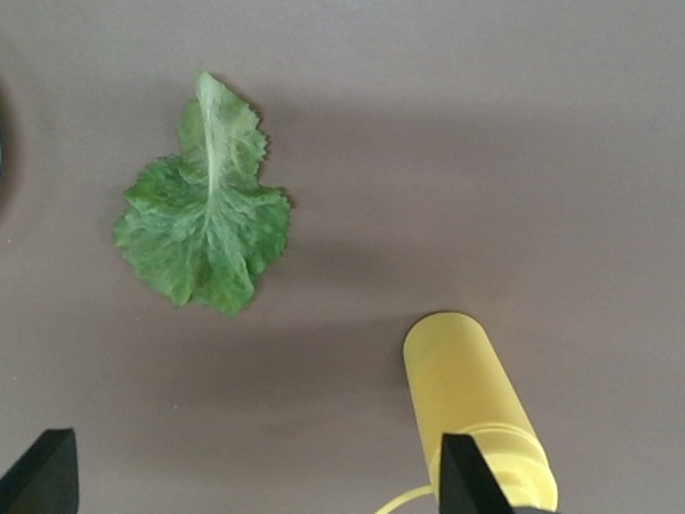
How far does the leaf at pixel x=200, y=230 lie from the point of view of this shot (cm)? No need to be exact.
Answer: 44 cm.
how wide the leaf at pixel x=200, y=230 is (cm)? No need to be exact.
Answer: 11 cm.
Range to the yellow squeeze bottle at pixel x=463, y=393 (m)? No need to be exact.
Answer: 0.36 m.
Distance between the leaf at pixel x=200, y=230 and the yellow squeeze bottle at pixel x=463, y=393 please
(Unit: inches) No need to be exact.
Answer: 8 in.
